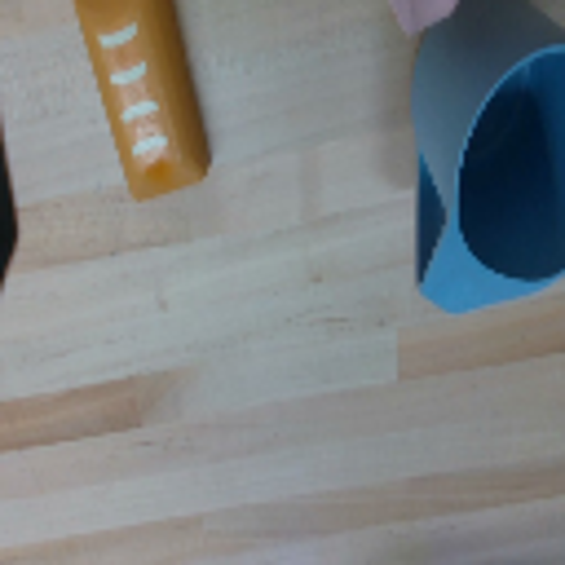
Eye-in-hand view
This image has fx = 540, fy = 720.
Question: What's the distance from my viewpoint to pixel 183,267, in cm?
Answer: 36 centimeters

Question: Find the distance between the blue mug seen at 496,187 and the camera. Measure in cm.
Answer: 31 centimeters

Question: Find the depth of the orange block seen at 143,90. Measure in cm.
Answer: 29 centimeters

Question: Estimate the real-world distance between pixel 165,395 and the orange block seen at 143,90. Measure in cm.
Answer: 17 centimeters

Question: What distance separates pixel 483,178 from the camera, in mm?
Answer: 313 millimeters

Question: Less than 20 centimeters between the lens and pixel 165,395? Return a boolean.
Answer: False

